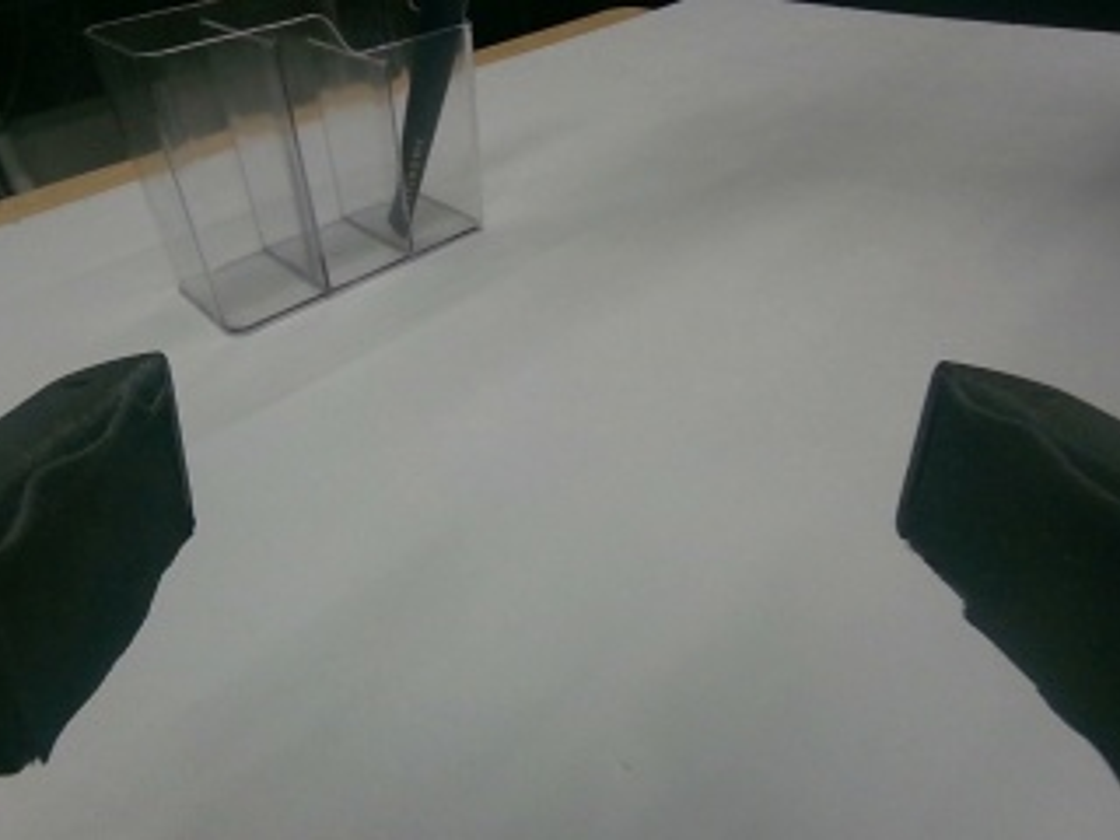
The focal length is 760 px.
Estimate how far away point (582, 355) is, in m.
0.269
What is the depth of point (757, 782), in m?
0.150
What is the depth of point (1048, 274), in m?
0.292
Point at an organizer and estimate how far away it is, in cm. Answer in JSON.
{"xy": [260, 89], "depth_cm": 25.1}
